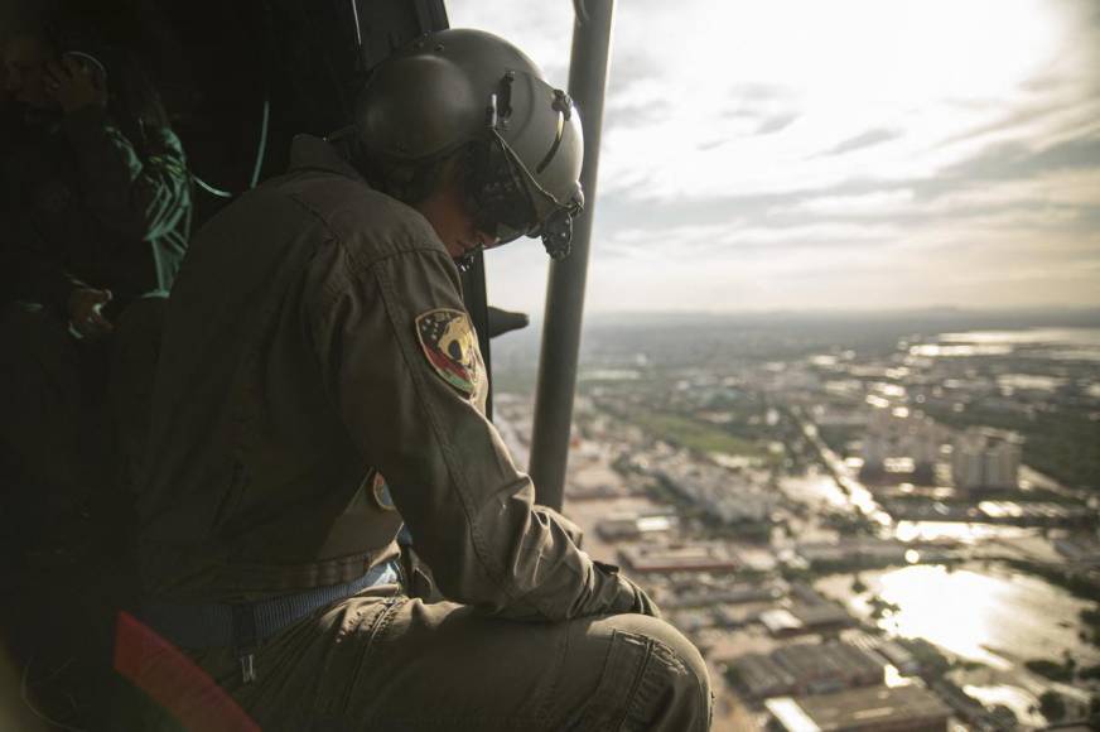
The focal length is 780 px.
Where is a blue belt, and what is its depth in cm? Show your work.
Pixel: (251, 615)
Endpoints: (158, 632), (395, 582)
Size in pixels = sqrt((395 - 158)**2 + (632 - 582)**2) = 242 px
Real size ~ 32.0 cm
Distance = focal length * real size / size in pixels = 780 * 32.0 / 242 = 103.1 cm
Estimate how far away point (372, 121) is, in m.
1.260
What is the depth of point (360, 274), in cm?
94.6
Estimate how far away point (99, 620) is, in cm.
150.4
